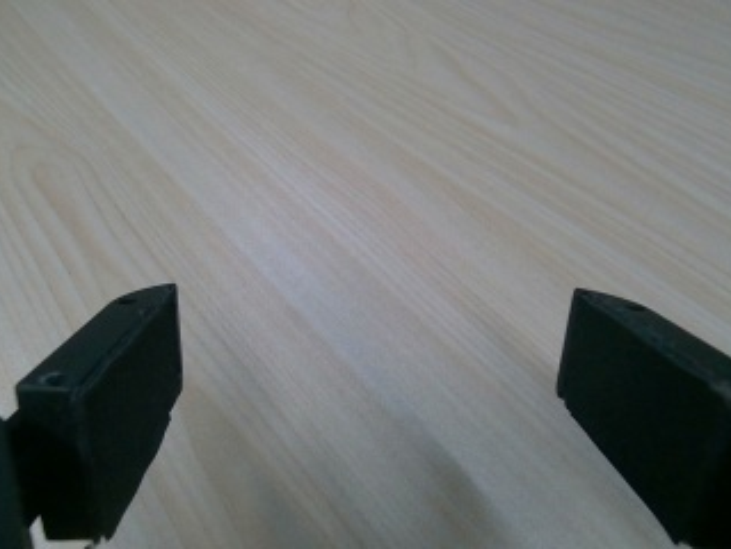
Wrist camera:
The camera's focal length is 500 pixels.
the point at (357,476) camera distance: 0.122 metres.
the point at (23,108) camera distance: 0.189 metres.
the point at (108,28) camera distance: 0.230 metres.
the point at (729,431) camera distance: 0.067 metres.
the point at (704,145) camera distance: 0.219 metres.
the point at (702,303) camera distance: 0.167 metres.
